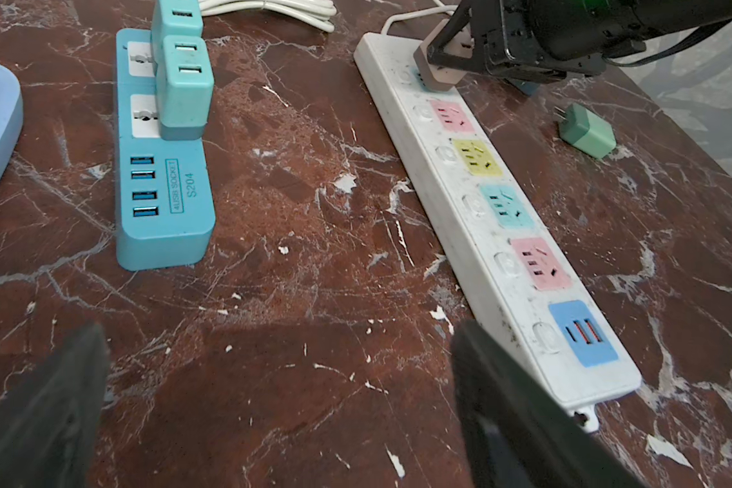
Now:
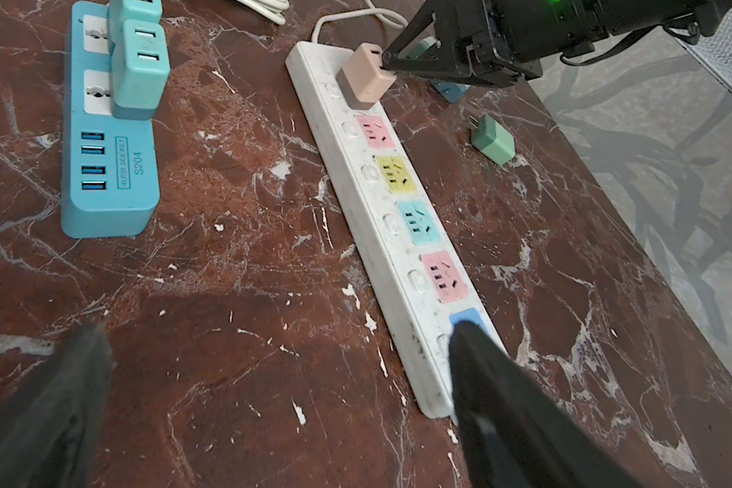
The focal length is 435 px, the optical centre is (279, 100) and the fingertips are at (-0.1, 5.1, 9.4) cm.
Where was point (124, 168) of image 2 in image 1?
[176, 191]
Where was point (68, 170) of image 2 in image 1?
[120, 199]
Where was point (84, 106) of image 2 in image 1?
[131, 131]
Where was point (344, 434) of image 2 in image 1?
[453, 487]
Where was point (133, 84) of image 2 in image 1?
[177, 100]
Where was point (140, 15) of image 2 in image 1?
[180, 30]
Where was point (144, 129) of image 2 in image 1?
[195, 150]
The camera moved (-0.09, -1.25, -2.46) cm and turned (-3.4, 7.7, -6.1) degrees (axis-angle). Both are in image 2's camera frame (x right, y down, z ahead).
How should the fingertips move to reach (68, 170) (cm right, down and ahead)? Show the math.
Match in image 1: (120, 199)
Lens distortion: small
Corrected for the turn = (120, 199) rotated by (3.4, -7.7, 6.1) degrees = (43, 156)
Disparity in x = 43 - 68 = -25 px
Pixels from centre = 43 - 279 = -236 px
Depth = (focal length × move right - pixels from centre × move ahead) / disparity = (435 × (-0.09) - (-236) × (-2.46)) / (-25) = (-39.15 - 580.56) / (-25) = -619.71 / (-25) = 24.8 cm
Right of the camera ≈ -12.0 cm
Down from the camera ≈ 3.7 cm
From the fingertips = (right, down, depth) - fingertips = (-12.0, 3.7, 24.8) - (-0.1, 5.1, 9.4) = (-11.9, -1.4, 15.4) cm
Between the fingers? no
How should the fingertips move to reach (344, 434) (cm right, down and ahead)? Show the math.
Match in image 1: (453, 487)
Lens distortion: small
Corrected for the turn = (453, 487) rotated by (3.4, -7.7, 6.1) degrees = (345, 442)
Disparity in y = 442 - 434 = 8 px, too small to triangulate
Depth ≈ 26.0 cm
Right of the camera ≈ 3.9 cm
Down from the camera ≈ 18.7 cm
From the fingertips = (right, down, depth) - fingertips = (3.9, 18.7, 26.0) - (-0.1, 5.1, 9.4) = (4.0, 13.6, 16.6) cm
Between the fingers? no
